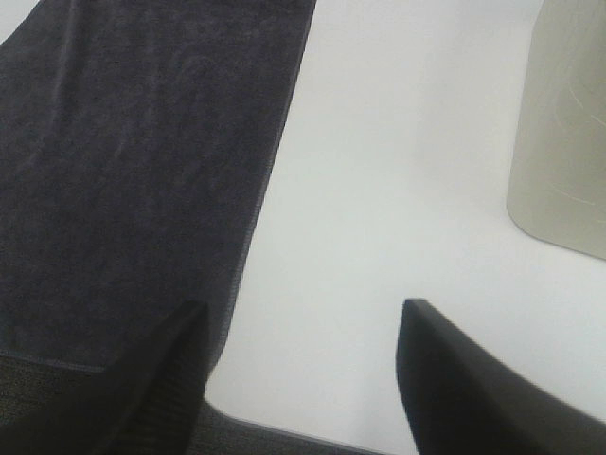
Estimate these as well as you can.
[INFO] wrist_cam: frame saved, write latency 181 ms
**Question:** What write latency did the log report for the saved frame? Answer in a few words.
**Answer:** 181 ms

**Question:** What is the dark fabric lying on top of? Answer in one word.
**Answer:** Table

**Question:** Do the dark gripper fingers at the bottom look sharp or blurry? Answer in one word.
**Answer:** Blurry

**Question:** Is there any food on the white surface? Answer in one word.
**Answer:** No

**Question:** how far r the fingers from the pale bin near (567, 142)
**Answer:** 26.4 centimetres

